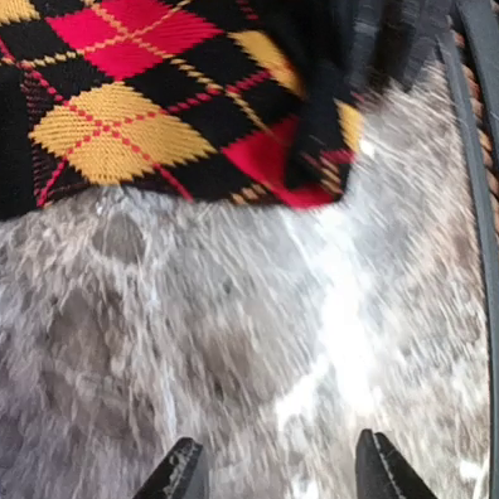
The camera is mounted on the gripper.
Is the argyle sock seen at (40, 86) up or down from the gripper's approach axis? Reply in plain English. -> In the gripper's frame, the vertical direction toward the argyle sock seen at (40, 86) is up.
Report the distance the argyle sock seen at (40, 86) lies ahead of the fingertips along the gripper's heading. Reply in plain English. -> Measured along the approach axis, the fingertips are short of the argyle sock seen at (40, 86) by 6 cm.
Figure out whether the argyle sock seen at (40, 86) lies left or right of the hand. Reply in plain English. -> The argyle sock seen at (40, 86) lies to the gripper's left.
